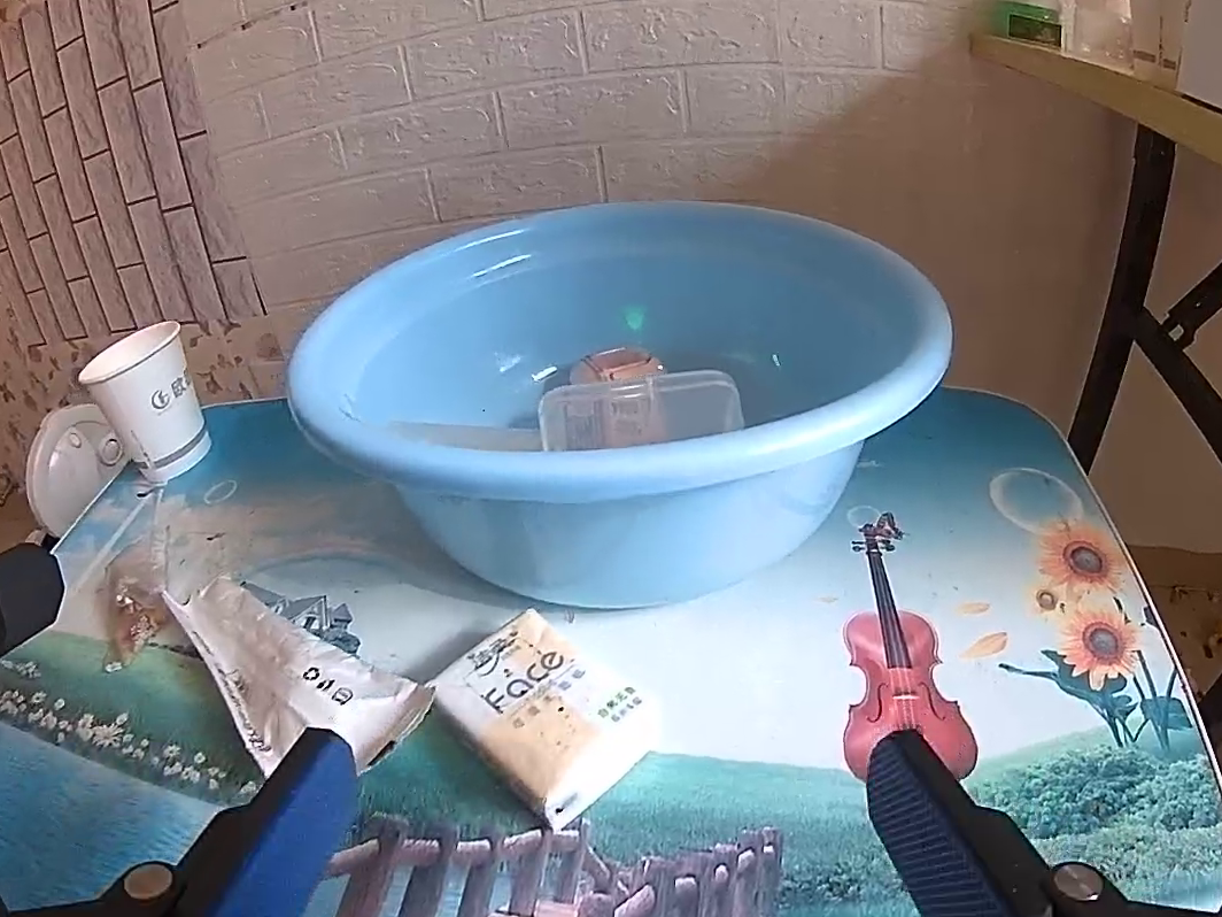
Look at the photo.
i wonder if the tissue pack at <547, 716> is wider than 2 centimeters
yes
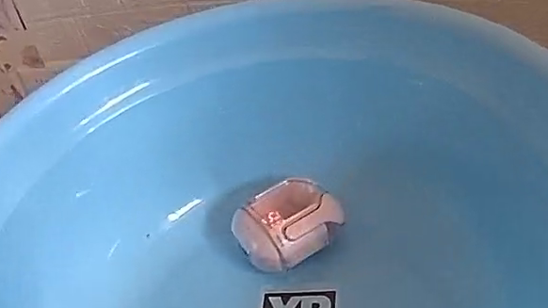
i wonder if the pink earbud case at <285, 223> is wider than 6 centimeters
no
